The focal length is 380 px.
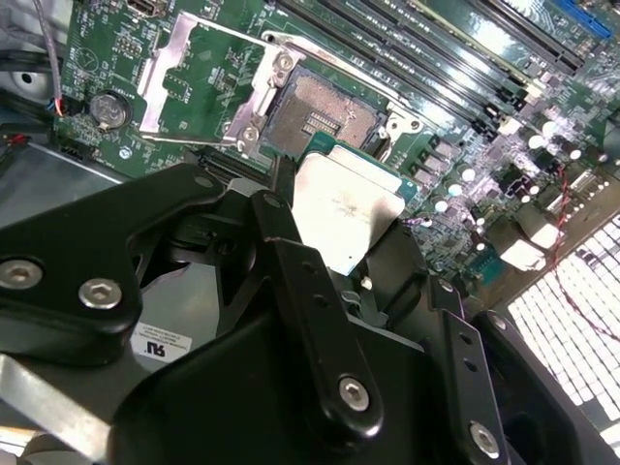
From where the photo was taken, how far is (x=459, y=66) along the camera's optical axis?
20.3cm

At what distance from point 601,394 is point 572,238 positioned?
9.0cm

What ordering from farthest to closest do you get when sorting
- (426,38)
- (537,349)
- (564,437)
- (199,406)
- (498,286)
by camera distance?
(498,286)
(537,349)
(426,38)
(564,437)
(199,406)

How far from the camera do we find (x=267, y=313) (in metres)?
0.079

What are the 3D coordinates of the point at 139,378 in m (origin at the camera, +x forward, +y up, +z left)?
(0.062, -0.024, 0.028)

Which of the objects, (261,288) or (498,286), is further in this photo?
(498,286)

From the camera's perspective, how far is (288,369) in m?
0.069

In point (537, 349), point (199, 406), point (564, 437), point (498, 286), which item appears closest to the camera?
point (199, 406)

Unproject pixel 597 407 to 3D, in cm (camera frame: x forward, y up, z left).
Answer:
(18.2, -8.5, -13.9)

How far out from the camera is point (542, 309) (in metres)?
0.232

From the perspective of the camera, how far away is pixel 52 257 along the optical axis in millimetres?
63

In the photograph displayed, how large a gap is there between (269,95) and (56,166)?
13.7cm

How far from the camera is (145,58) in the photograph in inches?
8.19

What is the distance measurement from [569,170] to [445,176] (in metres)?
0.073

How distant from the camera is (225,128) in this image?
0.229m

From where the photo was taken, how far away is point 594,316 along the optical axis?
0.202 m

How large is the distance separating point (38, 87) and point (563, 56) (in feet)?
0.990

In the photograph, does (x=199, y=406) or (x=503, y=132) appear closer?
(x=199, y=406)

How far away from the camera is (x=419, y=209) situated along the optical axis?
0.844 feet

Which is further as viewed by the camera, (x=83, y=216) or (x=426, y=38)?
(x=426, y=38)

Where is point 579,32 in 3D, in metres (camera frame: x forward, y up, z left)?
(0.193, 0.101, -0.138)

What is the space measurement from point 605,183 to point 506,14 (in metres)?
0.118

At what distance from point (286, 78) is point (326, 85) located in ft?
0.074
